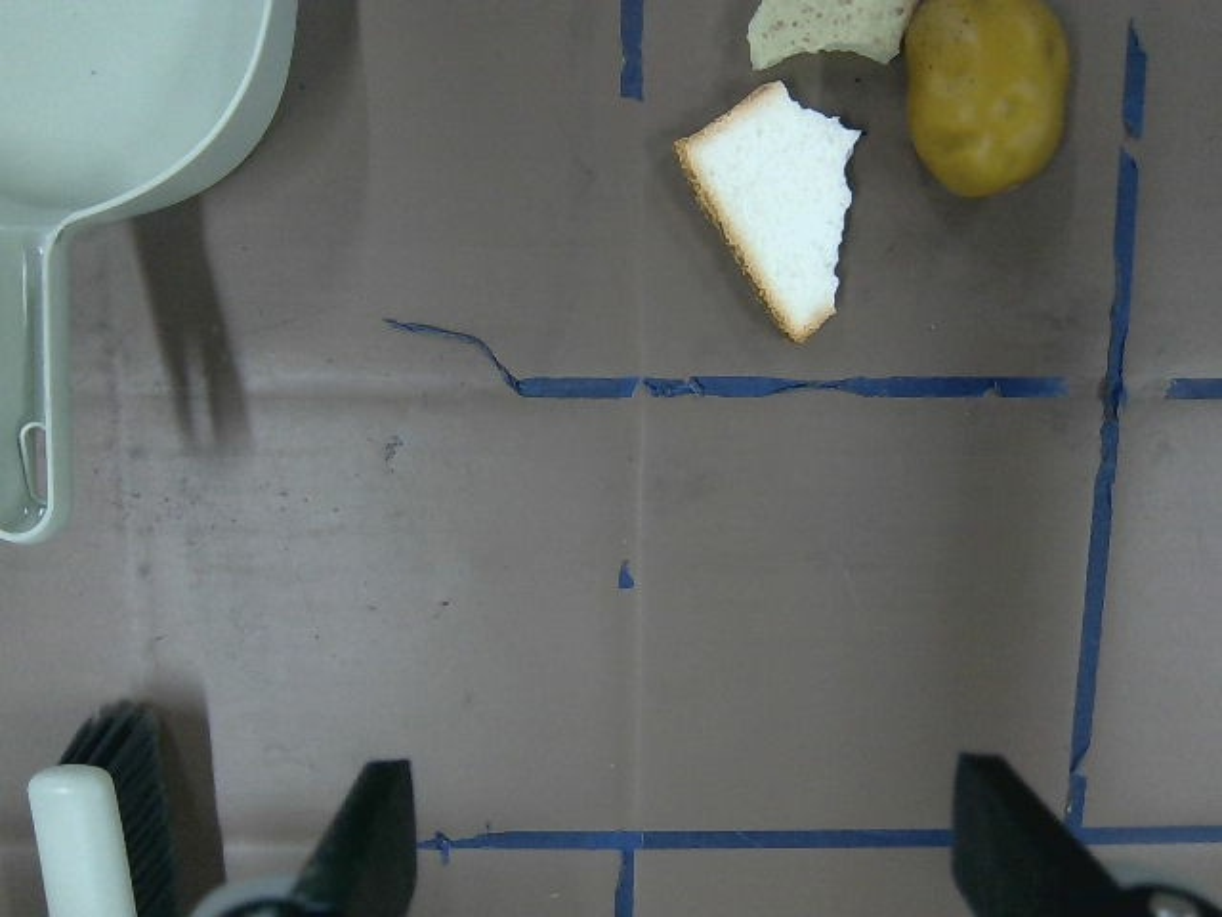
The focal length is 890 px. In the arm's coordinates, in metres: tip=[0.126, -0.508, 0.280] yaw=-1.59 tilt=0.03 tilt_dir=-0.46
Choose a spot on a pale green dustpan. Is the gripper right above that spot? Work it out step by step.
Pale green dustpan: at (134, 100)
Where the gripper would land: (633, 527)
Gap right in the image: about -0.226 m
Gap up in the image: about 0.210 m
Image right, in the arm's axes = (cos(yaw), sin(yaw)) = (cos(-1.59), sin(-1.59)) = (-0.019, -1.000)
Image up, in the arm's axes = (-sin(yaw), cos(yaw)) = (1.000, -0.019)
Move = gap right * image right + gap up * image up = -0.226 * (-0.019, -1.000) + 0.210 * (1.000, -0.019) = (0.214, 0.222) m
Goal = tip + move = (0.126, -0.508) + (0.214, 0.222) = (0.340, -0.286) m
Distance to move = sqrt(0.214^2 + 0.222^2) = 0.308 m
Lined up (within 0.02 m)? 0.308 >= 0.02, so no
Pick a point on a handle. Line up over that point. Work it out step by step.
Handle: at (35, 459)
Where the gripper would land: (633, 527)
Gap right in the image: about -0.253 m
Gap up in the image: about 0.047 m
Image right, in the arm's axes = (cos(yaw), sin(yaw)) = (cos(-1.59), sin(-1.59)) = (-0.019, -1.000)
Image up, in the arm's axes = (-sin(yaw), cos(yaw)) = (1.000, -0.019)
Move = gap right * image right + gap up * image up = -0.253 * (-0.019, -1.000) + 0.047 * (1.000, -0.019) = (0.052, 0.252) m
Goal = tip + move = (0.126, -0.508) + (0.052, 0.252) = (0.178, -0.256) m
Distance to move = sqrt(0.052^2 + 0.252^2) = 0.257 m
Lined up before the move (within 0.02 m)? 0.257 >= 0.02, so no
